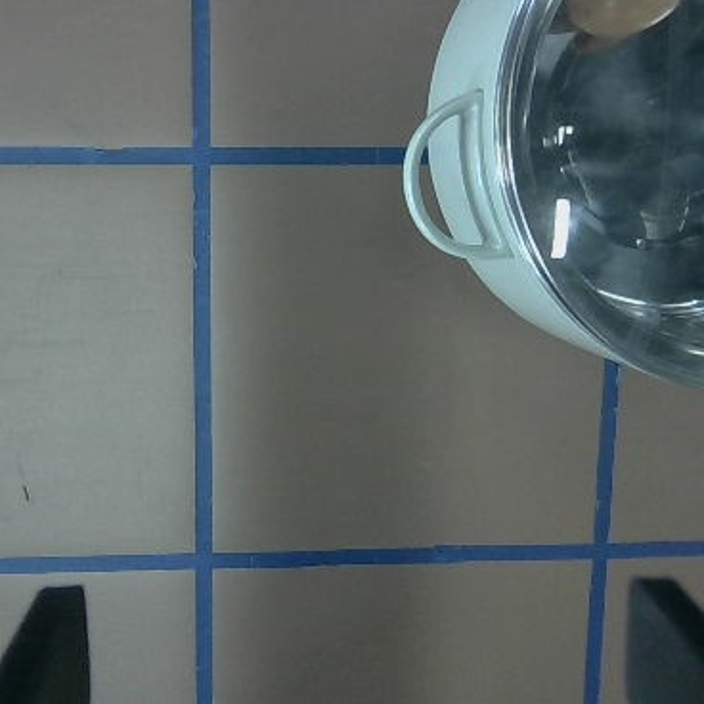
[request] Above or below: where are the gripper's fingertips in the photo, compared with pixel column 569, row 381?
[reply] Below
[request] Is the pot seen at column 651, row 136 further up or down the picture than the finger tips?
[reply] Up
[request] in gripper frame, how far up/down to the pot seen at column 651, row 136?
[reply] Up 10.0 cm
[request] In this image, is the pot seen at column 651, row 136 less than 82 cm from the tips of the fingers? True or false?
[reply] True
